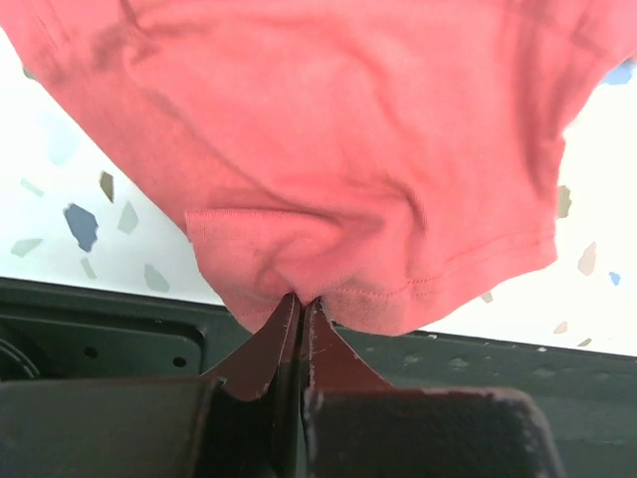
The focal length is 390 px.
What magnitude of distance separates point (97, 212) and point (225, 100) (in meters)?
0.075

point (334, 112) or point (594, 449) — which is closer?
point (334, 112)

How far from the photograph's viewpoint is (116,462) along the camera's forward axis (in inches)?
1.16

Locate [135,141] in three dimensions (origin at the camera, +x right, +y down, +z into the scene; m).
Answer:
(-0.071, -0.038, 0.145)

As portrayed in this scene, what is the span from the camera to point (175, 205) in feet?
0.508

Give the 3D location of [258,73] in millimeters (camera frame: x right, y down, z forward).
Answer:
(-25, -63, 143)

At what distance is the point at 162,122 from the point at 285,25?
0.188 ft

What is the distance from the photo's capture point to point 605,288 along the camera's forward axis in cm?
20.4

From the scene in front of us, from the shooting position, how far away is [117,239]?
6.67 inches

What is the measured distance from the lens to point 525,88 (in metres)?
0.155

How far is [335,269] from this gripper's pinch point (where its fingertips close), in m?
0.020

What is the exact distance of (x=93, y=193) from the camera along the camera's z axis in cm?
16.1

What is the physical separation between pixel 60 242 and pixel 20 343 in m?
0.049

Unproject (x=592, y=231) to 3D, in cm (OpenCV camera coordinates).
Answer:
(13.2, -0.5, 19.0)

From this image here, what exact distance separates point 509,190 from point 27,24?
0.639 feet

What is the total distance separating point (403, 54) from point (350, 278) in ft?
0.293

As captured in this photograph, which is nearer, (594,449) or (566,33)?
(566,33)

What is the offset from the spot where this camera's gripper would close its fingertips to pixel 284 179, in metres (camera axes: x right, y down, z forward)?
(-0.008, -0.049, 0.007)

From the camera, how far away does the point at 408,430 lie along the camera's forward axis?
31mm

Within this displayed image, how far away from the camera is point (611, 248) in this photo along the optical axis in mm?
195

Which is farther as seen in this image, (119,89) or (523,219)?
(523,219)

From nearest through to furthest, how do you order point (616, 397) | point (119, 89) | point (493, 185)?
point (119, 89) < point (493, 185) < point (616, 397)

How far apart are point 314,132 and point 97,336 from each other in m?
0.137

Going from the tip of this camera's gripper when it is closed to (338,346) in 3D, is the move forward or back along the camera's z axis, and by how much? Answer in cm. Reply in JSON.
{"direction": "back", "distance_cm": 5.3}

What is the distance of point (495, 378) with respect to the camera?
218 millimetres

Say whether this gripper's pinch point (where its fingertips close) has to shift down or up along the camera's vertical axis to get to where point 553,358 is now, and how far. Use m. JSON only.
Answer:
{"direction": "down", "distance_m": 0.041}

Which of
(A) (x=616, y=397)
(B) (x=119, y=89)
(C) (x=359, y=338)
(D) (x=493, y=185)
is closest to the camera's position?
(B) (x=119, y=89)
